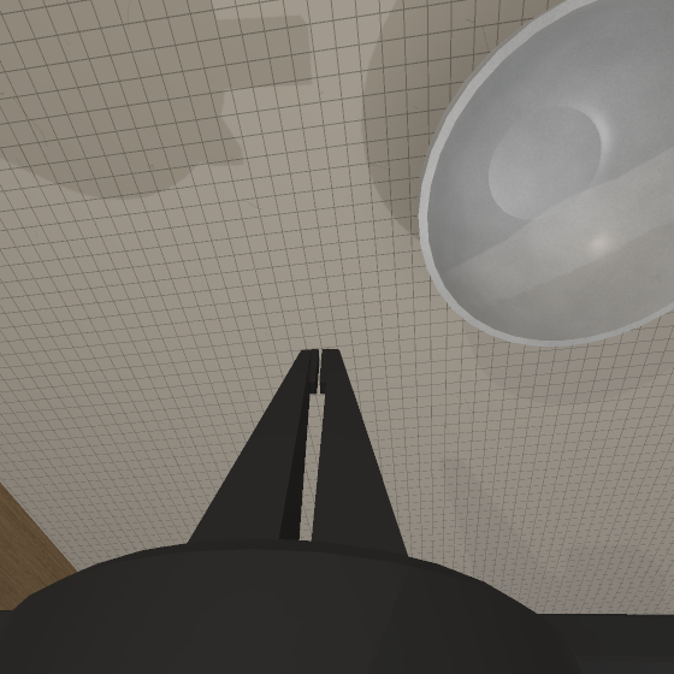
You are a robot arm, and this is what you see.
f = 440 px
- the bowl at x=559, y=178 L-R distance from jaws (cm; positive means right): +9.8
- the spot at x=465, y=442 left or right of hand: right
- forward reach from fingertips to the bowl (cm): 9.4
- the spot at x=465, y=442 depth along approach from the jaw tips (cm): 9.4
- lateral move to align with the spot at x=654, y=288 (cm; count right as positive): +13.1
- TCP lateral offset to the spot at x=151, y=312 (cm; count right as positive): -9.5
